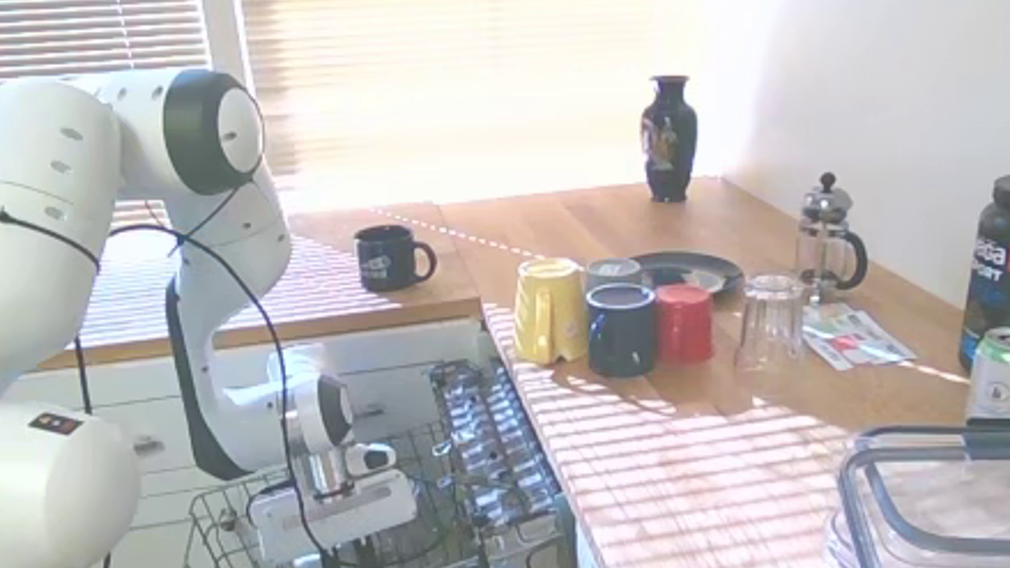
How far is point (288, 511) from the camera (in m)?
1.11
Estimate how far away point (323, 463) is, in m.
1.10
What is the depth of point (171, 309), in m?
0.91
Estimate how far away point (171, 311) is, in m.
0.91
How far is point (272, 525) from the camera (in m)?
1.10
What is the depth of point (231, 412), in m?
1.00
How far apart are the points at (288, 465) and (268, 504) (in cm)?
5.3
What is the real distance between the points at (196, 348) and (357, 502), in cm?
31.7
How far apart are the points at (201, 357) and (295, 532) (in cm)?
28.3
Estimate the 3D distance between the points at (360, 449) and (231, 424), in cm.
18.7
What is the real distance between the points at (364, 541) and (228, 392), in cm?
27.2
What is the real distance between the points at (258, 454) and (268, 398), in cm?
6.2
